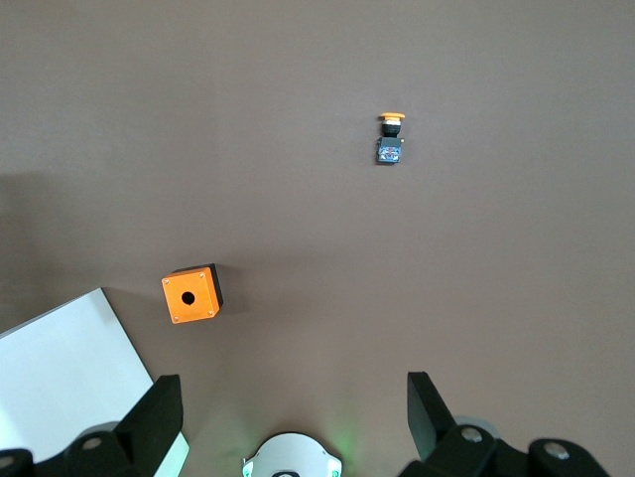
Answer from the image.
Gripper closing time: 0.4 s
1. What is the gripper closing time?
The gripper closing time is 0.4 s.
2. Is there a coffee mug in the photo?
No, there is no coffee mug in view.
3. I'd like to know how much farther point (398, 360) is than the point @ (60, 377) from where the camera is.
193 millimeters
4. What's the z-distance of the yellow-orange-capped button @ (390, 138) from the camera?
610 millimeters
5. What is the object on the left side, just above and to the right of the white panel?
An orange box with a round hole
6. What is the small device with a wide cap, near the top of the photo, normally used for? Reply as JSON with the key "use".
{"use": "pressing to switch or stop a machine"}
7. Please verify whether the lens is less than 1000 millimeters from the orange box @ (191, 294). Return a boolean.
true
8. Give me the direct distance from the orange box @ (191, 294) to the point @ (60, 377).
205 millimeters
